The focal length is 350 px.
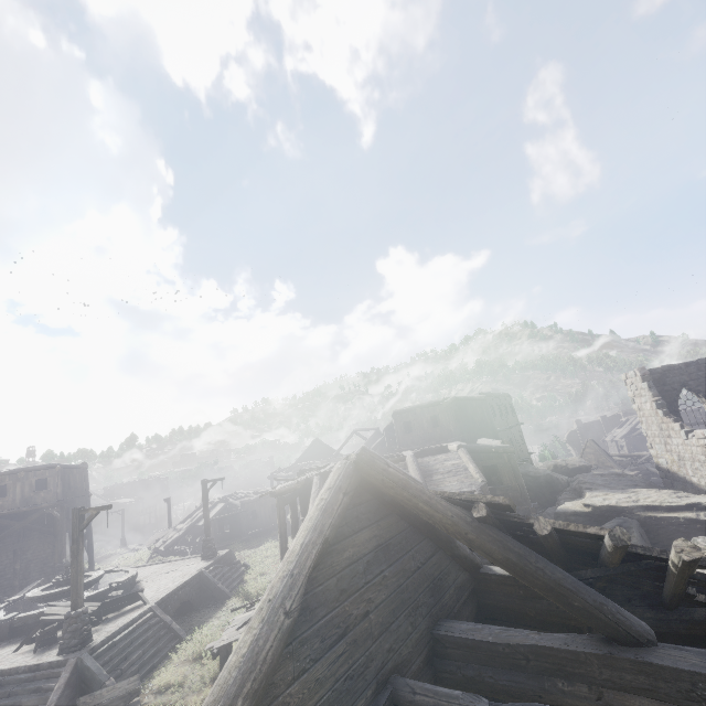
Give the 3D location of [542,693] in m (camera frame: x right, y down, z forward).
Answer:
(2.71, 4.87, 5.05)

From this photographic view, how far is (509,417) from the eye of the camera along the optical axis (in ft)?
101

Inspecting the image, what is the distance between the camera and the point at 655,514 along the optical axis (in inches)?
620

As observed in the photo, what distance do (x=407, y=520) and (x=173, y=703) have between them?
1140 centimetres

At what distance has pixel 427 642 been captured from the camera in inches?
234

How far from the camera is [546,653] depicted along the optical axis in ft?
16.9

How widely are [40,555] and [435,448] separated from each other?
109 feet

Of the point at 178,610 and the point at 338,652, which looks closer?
the point at 338,652

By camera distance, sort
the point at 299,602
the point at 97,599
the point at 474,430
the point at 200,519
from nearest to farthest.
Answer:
the point at 299,602, the point at 97,599, the point at 474,430, the point at 200,519

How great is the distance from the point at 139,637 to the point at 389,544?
14.6 metres

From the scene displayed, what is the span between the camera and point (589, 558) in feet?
19.1

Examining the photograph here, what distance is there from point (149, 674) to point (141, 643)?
1.21 meters

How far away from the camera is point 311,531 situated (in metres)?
4.46

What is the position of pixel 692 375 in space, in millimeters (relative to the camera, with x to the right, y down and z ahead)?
(21441, 1429, 22312)

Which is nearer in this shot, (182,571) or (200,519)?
(182,571)

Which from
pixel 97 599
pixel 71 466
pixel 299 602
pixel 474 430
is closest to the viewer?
pixel 299 602

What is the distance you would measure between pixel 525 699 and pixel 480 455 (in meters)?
12.2

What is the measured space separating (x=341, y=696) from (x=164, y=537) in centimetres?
3974

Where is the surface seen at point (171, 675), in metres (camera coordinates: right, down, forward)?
(-6.44, 11.45, 12.53)

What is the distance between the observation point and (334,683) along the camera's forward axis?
425cm

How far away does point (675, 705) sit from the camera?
14.2 feet

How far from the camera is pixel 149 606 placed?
15445 millimetres
